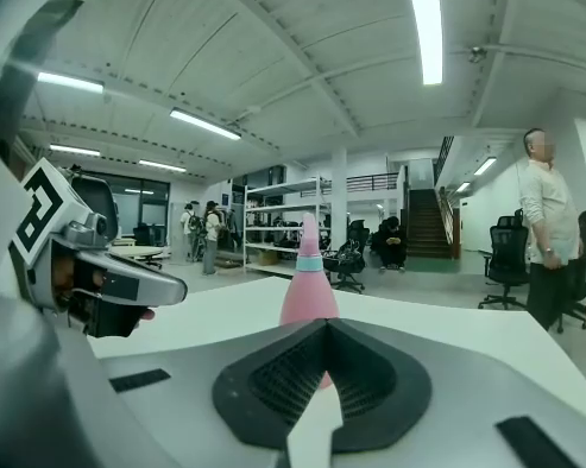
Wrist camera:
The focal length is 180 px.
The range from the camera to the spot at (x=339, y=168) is 310 centimeters.
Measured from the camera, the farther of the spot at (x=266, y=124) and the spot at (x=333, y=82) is the spot at (x=266, y=124).
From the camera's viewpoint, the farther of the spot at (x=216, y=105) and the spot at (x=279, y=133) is the spot at (x=279, y=133).
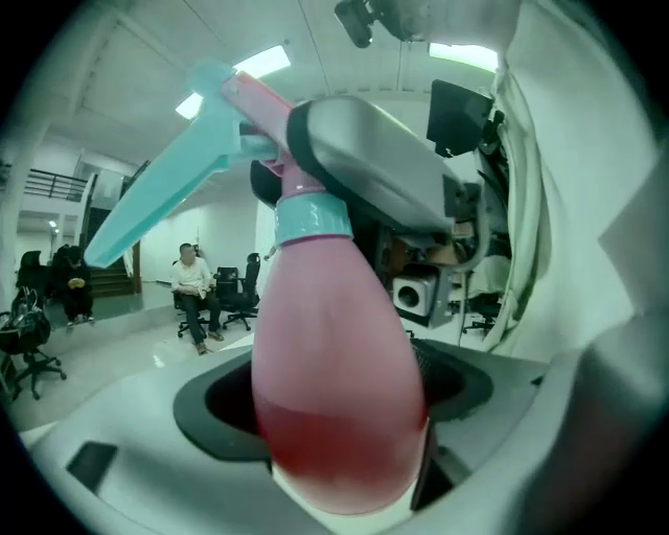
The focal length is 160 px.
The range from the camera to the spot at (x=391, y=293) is 10 centimeters.
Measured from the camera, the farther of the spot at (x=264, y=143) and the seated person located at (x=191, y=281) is the seated person located at (x=191, y=281).
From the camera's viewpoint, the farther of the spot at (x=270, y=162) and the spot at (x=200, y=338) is the spot at (x=200, y=338).
